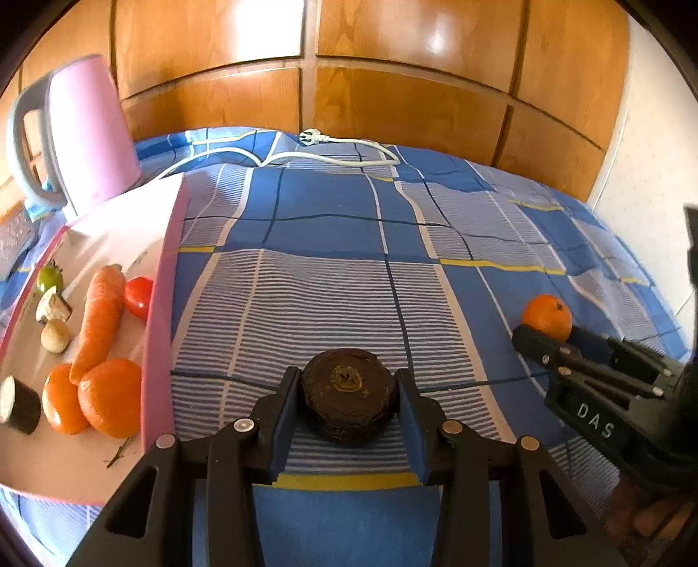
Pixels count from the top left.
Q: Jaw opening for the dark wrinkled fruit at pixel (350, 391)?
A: Looks like 3.6 cm.
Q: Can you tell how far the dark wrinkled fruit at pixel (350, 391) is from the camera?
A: Close to 10.1 cm.
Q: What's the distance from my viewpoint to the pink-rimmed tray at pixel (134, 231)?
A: 19.7 cm.
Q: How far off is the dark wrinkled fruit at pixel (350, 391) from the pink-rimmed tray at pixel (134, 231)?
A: Around 25.6 cm.
